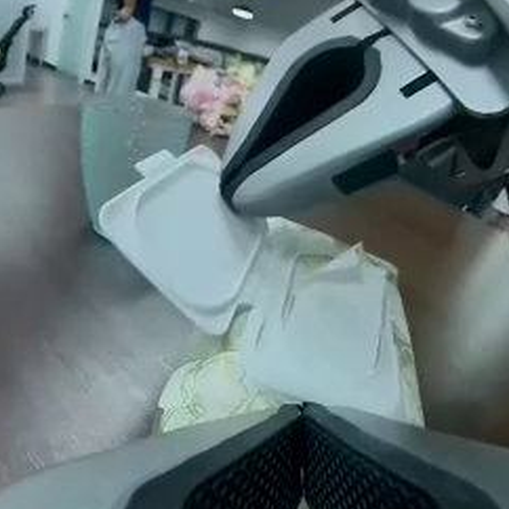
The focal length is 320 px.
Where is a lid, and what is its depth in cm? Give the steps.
Position in the image: (175, 226)
Edge pixels: (144, 179), (245, 280)
Size in the image = √((245 - 144)² + (280 - 179)²) = 143 px
Real size ≈ 5.8 cm
Distance from the camera = focal length × real size / size in the image = 320 × 5.8 / 143 = 13.0 cm
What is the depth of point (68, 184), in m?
0.267
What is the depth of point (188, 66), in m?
2.267
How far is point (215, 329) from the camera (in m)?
0.114
